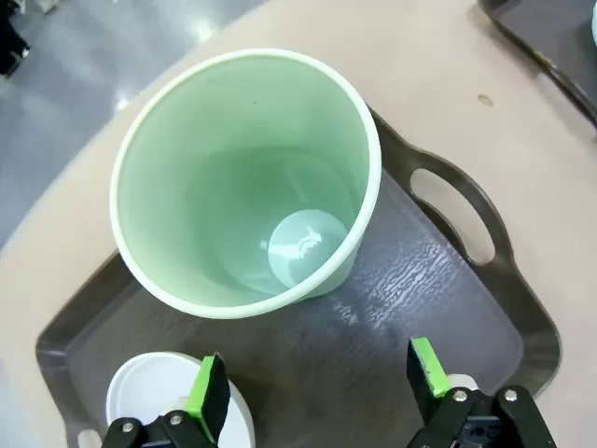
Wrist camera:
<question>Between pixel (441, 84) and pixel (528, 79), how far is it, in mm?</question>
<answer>Somewhere around 106mm.</answer>
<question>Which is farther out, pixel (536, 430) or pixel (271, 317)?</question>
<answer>It would be pixel (271, 317).</answer>
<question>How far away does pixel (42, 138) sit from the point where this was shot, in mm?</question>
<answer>Depth: 1287mm.</answer>
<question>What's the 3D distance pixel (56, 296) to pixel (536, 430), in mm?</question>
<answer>I get 339mm.</answer>
